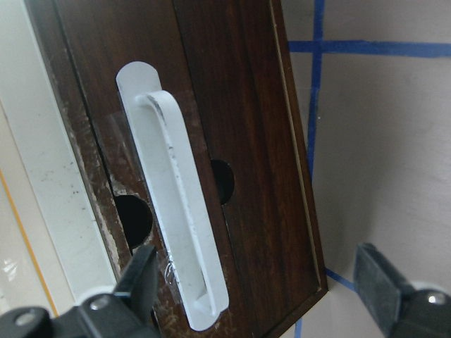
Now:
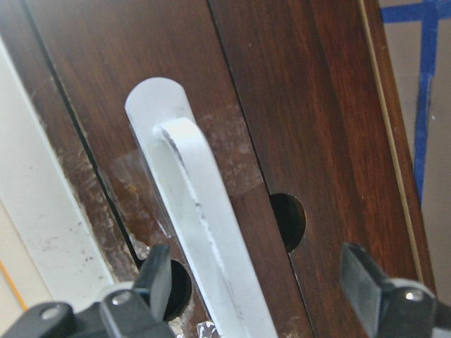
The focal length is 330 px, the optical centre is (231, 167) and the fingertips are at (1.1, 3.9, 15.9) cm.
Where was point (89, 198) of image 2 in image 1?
[84, 142]
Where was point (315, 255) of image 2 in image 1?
[240, 210]
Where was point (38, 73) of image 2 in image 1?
[56, 44]
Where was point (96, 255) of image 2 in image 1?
[82, 190]
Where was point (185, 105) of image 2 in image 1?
[158, 84]
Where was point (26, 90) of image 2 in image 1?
[46, 55]
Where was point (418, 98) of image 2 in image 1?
[310, 104]
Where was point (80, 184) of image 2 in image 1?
[79, 130]
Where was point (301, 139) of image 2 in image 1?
[233, 122]
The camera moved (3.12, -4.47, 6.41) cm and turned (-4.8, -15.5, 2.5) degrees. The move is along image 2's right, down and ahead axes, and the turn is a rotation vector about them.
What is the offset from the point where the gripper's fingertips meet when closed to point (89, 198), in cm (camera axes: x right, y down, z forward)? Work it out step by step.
Match in image 1: (84, 142)
Lens distortion: small
With the camera's turn undone = (84, 142) rotated by (4.8, 15.5, -2.5) degrees = (179, 121)
Parallax in x = 179 − 89 = 90 px
Pixels from centre = 179 − 231 = -52 px
Depth = (focal length × move right − pixels from centre × move ahead) ÷ parallax = (330 × 3.12 − (-52) × 6.41) ÷ 90 = (1029.6 − (-333.32)) ÷ 90 = 1362.92 ÷ 90 = 15.1 cm
Right of the camera = (x − centre x) × depth ÷ focal length = (89 − 231) × 15.1 ÷ 330 = -6.5 cm
Down from the camera = (y − centre y) × depth ÷ focal length = (198 − 167) × 15.1 ÷ 330 = 1.4 cm
Offset = (right, down, depth) − fingertips = (-6.5, 1.4, 15.1) − (1.1, 3.9, 15.9) = (-7.6, -2.5, -0.8) cm
Between the fingers? no
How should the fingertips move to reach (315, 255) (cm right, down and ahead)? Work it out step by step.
Match in image 1: (240, 210)
Lens distortion: small
With the camera's turn undone = (240, 210) rotated by (4.8, 15.5, -2.5) degrees = (333, 181)
Parallax in y = 181 − 255 = -74 px
Pixels from centre = 181 − 167 = 14 px
Depth = (focal length × move down − pixels from centre × move ahead) ÷ parallax = (330 × (-4.47) − 14 × 6.41) ÷ (-74) = (-1475.1 − 89.74) ÷ (-74) = -1564.84 ÷ (-74) = 21.1 cm
Right of the camera = (x − centre x) × depth ÷ focal length = (315 − 231) × 21.1 ÷ 330 = 5.4 cm
Down from the camera = (y − centre y) × depth ÷ focal length = (255 − 167) × 21.1 ÷ 330 = 5.6 cm
Offset = (right, down, depth) − fingertips = (5.4, 5.6, 21.1) − (1.1, 3.9, 15.9) = (4.3, 1.7, 5.2) cm
Between the fingers? no
